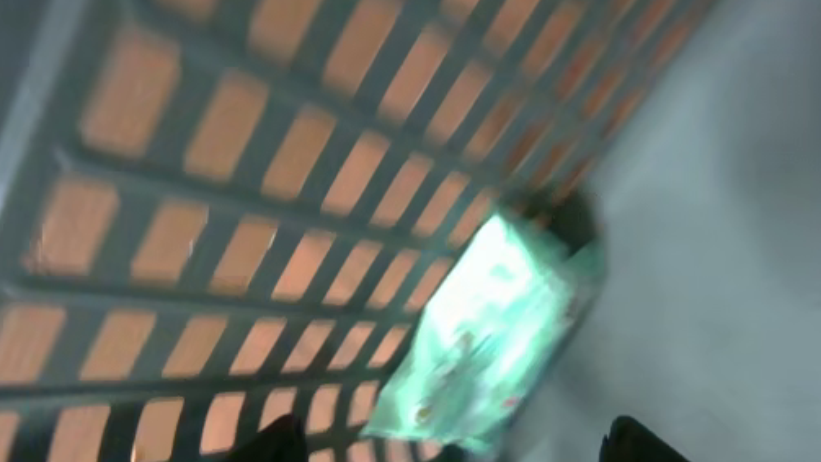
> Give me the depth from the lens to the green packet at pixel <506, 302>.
That's 229 millimeters.
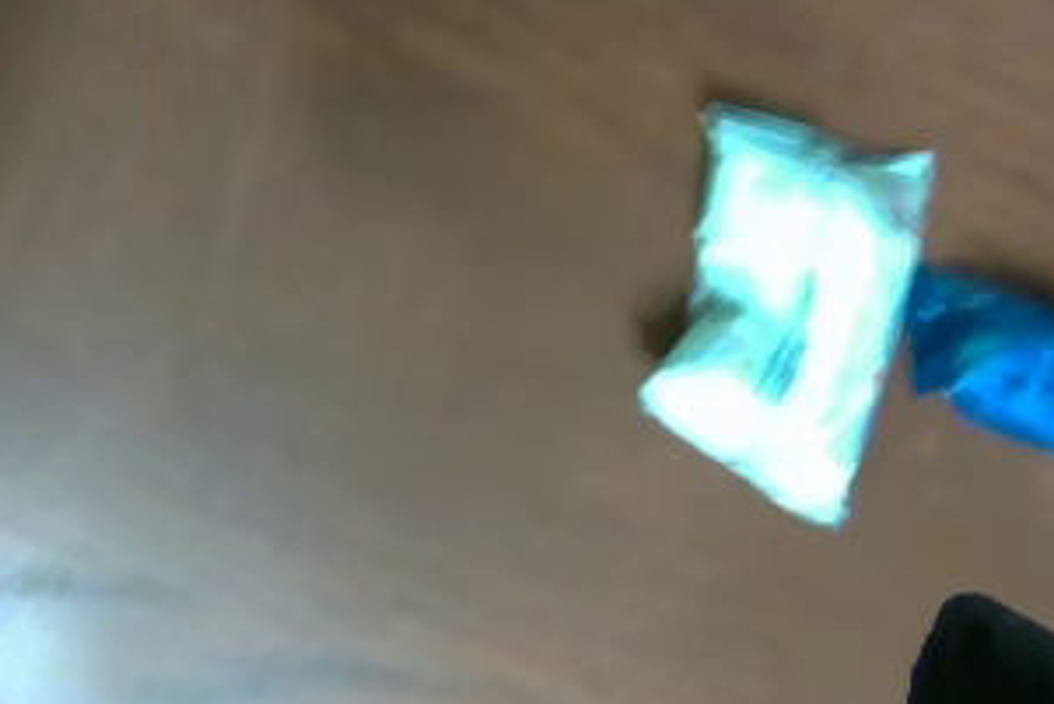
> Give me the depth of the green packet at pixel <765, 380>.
That's 351 millimeters.
